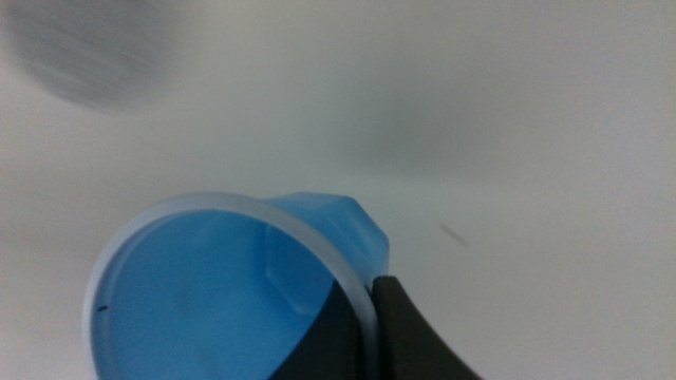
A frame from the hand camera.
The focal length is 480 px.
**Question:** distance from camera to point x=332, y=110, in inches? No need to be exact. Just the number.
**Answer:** 9

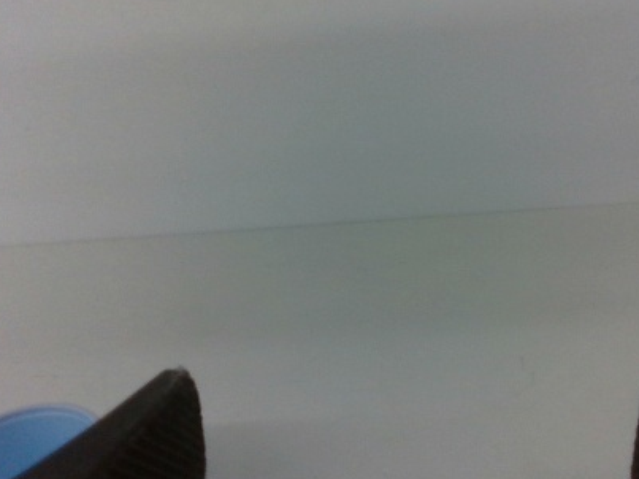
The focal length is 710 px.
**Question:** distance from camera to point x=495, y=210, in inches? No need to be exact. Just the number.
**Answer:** 26

